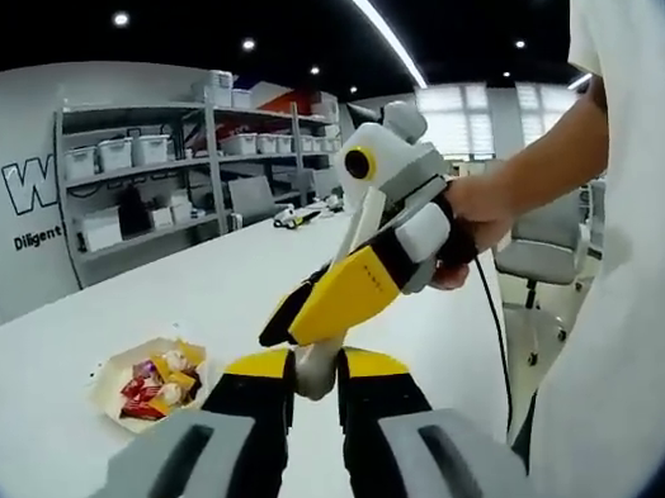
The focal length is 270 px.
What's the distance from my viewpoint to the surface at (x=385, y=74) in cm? About 470 cm.
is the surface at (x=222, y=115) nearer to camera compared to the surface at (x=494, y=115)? yes
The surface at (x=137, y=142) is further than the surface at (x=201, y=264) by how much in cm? 74 cm behind.
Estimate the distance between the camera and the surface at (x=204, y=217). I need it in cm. Somewhere near 229 cm.
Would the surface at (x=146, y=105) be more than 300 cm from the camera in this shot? no
